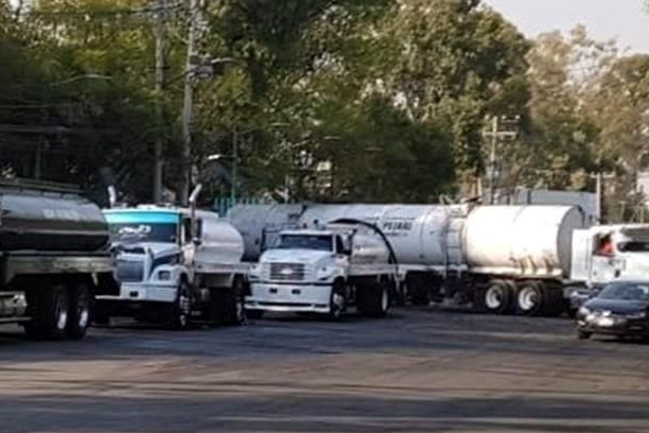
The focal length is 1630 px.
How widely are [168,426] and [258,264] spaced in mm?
25972

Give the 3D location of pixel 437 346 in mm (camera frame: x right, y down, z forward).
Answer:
(2298, 2644, 33294)

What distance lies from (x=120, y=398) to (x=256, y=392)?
2.26 metres

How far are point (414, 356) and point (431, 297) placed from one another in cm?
2841

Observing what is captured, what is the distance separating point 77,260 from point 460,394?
36.9 ft

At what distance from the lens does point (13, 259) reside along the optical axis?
94.9 ft

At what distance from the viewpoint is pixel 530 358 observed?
31.0 meters

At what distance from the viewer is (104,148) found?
56756 mm

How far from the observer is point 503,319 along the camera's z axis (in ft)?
163

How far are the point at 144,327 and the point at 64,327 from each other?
5.63m

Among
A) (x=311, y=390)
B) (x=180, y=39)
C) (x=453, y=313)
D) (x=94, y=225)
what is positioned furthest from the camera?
(x=180, y=39)

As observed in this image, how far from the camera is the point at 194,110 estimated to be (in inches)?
2408

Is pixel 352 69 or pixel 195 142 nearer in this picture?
pixel 195 142

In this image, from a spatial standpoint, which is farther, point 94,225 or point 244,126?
point 244,126

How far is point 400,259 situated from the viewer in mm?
57701

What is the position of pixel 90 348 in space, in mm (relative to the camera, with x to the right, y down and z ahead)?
(-4098, 2314, 28520)

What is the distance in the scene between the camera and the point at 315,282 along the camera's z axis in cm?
4196

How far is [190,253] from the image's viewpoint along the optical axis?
3633cm

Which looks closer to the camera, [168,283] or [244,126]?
[168,283]

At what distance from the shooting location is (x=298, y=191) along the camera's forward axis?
73699mm

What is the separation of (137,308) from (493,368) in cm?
1094

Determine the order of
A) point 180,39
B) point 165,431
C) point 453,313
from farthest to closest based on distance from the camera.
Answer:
1. point 180,39
2. point 453,313
3. point 165,431

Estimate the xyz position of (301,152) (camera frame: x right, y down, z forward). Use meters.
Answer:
(-1.01, -2.85, 72.53)
